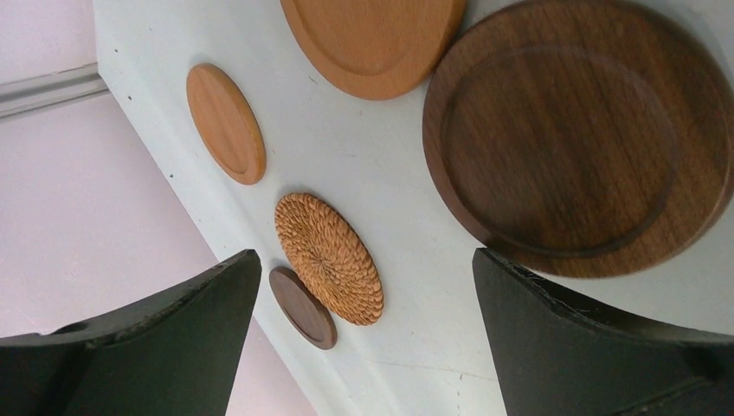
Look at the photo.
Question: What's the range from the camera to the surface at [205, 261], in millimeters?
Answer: 533

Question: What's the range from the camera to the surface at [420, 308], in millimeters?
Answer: 214

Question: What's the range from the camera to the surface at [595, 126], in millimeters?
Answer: 102

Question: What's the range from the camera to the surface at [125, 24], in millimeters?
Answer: 316

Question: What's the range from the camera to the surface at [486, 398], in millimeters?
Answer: 212

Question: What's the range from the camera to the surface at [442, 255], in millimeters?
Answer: 178

